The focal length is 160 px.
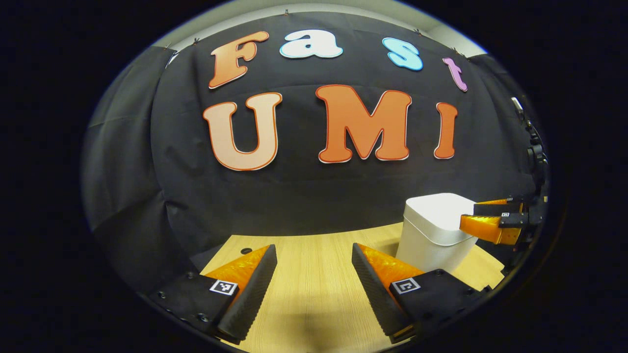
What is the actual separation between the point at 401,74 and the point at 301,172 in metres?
0.52

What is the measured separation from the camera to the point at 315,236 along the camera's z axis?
521 millimetres

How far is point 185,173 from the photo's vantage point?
40.7 centimetres

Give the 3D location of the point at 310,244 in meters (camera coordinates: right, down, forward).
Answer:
(-0.007, 0.246, 0.482)

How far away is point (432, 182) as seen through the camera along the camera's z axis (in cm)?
47.8

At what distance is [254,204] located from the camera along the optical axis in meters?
0.47

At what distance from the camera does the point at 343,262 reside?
387 mm

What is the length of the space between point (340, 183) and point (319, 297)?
0.36 metres

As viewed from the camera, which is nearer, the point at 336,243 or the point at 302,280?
the point at 302,280

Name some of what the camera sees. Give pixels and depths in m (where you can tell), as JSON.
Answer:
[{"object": "wooden table", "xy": [314, 293], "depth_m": 0.281}, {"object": "black cloth wall", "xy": [303, 191], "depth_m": 0.463}, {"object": "white bin", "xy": [431, 235]}]

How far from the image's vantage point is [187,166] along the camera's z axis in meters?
0.41

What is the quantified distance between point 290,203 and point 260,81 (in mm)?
436

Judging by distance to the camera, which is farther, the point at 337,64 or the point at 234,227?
the point at 234,227

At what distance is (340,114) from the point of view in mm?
398

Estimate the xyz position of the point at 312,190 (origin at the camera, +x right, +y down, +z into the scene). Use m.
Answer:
(0.000, 0.036, 0.462)

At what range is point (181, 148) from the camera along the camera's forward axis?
0.37 metres

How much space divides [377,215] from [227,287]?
0.53m
